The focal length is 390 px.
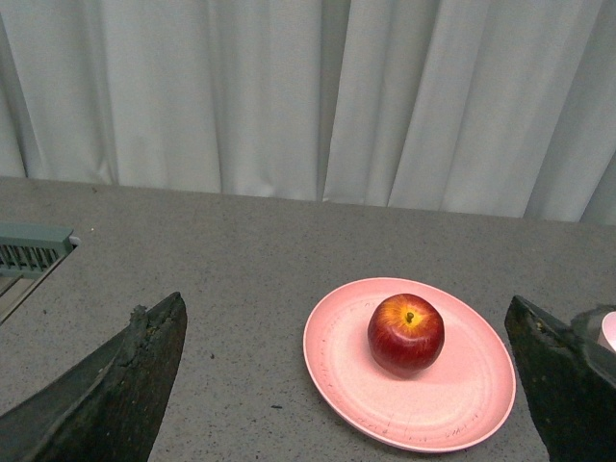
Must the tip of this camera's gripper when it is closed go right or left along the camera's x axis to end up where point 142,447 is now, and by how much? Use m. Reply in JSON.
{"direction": "left", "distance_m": 0.045}

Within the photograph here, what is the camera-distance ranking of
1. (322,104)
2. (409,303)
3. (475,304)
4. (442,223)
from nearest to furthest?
(409,303)
(475,304)
(322,104)
(442,223)

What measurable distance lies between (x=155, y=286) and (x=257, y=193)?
0.305 metres

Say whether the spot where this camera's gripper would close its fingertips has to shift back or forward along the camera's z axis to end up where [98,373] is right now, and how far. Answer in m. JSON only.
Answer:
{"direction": "back", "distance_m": 0.033}

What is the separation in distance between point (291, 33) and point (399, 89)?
19.6 centimetres

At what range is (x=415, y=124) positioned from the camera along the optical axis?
63.8cm

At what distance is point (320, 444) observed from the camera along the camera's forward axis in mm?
352

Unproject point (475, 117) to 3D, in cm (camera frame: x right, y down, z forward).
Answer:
(28.8, -20.3, 65.2)

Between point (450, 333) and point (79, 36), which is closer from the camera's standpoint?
point (450, 333)

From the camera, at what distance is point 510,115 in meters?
0.638

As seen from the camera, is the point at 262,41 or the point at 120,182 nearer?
the point at 262,41

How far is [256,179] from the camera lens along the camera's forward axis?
2.445 ft

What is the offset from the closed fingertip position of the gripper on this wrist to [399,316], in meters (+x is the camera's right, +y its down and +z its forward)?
(0.084, 0.063, 0.291)

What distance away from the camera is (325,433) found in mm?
361

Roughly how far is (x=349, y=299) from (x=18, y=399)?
0.366m

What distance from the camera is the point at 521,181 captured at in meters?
0.710

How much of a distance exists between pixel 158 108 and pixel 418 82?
17.62 inches

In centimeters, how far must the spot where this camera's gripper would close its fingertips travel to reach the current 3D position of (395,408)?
32.8

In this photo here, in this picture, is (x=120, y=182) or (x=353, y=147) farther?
(x=120, y=182)

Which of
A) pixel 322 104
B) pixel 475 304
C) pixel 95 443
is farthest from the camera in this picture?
pixel 322 104

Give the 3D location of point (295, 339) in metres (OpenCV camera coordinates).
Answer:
(-0.015, 0.121, 0.456)

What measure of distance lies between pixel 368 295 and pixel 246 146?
0.372 metres

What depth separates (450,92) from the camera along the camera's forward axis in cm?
61.2

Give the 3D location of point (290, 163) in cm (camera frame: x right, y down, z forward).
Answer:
(-3.2, -13.6, 71.0)

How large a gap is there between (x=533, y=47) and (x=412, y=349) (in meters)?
0.511

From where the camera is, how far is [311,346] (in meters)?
0.424

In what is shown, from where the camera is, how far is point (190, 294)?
51.3 cm
